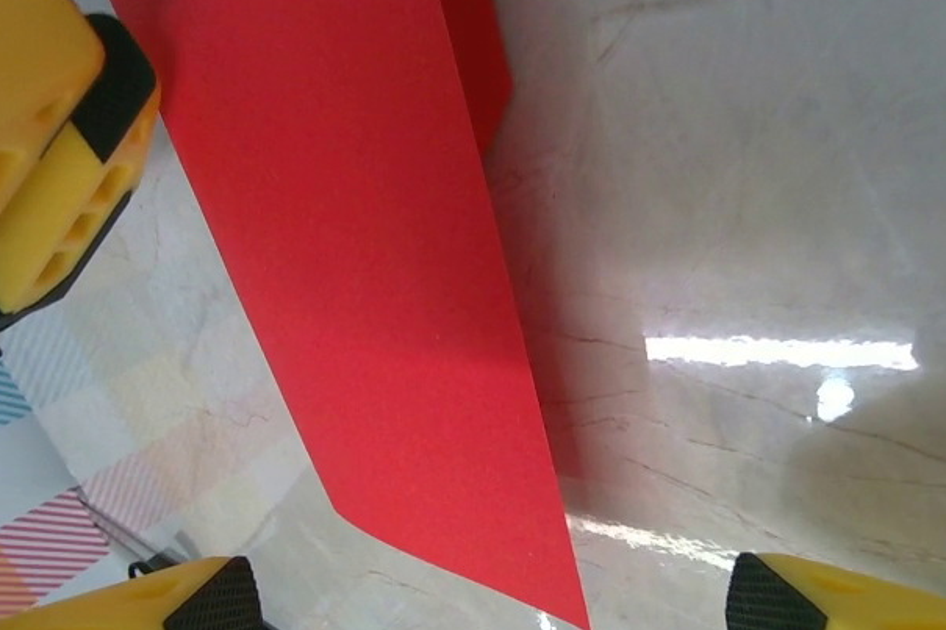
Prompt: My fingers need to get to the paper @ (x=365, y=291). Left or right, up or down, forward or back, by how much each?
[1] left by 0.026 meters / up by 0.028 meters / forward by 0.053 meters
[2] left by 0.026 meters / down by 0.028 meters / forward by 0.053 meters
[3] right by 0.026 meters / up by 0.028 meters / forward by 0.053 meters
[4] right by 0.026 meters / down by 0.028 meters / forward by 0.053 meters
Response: [1]

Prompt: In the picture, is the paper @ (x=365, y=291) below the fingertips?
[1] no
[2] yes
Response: [1]

